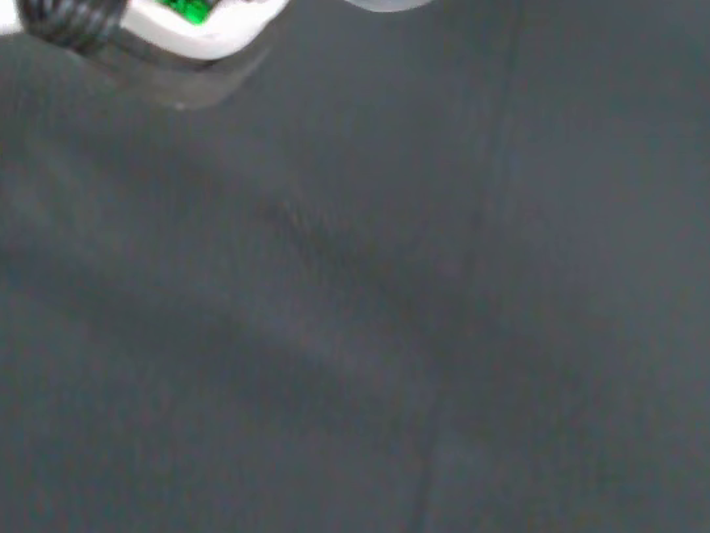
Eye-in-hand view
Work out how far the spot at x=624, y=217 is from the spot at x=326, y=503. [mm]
310 mm
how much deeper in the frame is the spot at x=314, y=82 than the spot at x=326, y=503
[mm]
72 mm
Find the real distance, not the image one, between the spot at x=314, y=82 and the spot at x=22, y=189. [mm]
164 mm
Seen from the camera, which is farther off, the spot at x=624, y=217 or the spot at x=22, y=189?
The spot at x=624, y=217
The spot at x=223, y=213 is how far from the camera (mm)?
362 mm
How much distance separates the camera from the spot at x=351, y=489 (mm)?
356 mm
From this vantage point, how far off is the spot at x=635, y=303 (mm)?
523 mm
